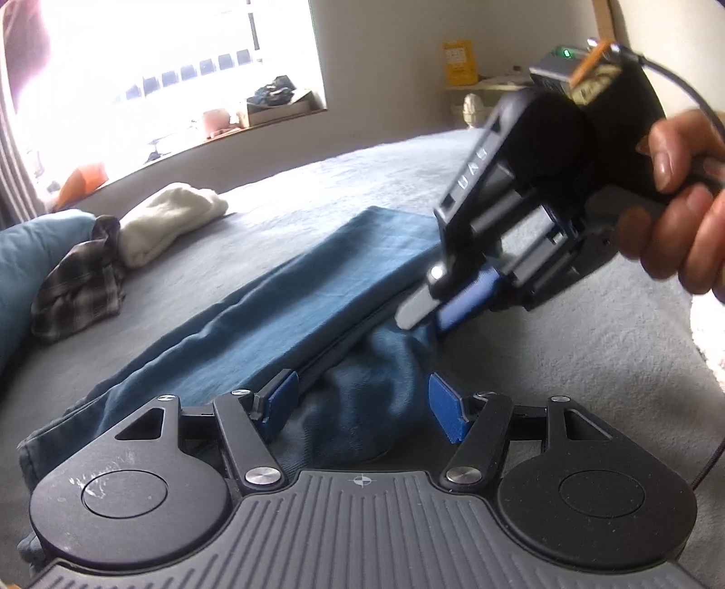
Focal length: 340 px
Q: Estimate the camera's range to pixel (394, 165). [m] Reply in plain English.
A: The camera sees pixel (394, 165) at a depth of 0.70m.
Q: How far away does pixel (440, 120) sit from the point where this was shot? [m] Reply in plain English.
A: Pixel (440, 120) sits 1.64m from the camera.
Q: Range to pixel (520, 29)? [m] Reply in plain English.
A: The picture puts pixel (520, 29) at a depth of 1.31m.
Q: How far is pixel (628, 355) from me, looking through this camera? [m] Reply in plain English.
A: The distance between the lens and pixel (628, 355) is 0.18m.
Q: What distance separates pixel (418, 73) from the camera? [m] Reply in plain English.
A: Along the camera's viewing axis, pixel (418, 73) is 1.48m out.
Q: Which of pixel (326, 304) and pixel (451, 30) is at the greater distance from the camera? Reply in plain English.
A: From the camera's viewpoint, the farther of pixel (326, 304) and pixel (451, 30) is pixel (451, 30).
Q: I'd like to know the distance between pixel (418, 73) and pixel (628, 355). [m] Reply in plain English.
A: The 3D distance between pixel (418, 73) and pixel (628, 355) comes to 1.78m.
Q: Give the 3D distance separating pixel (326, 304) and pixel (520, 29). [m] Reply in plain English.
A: As the crow flies, pixel (326, 304) to pixel (520, 29) is 2.07m.
